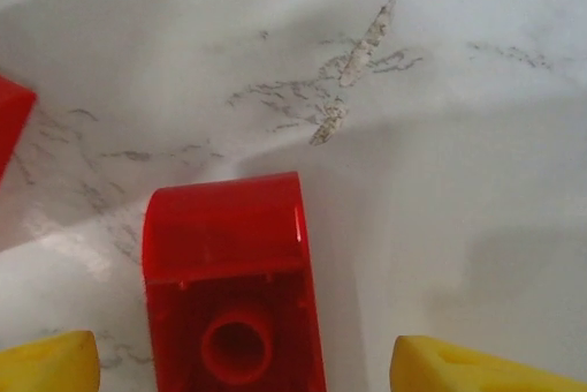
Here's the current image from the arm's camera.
Required end-effector translation to the red brick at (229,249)?
Answer: left by 0.003 metres, up by 0.025 metres, forward by 0.002 metres
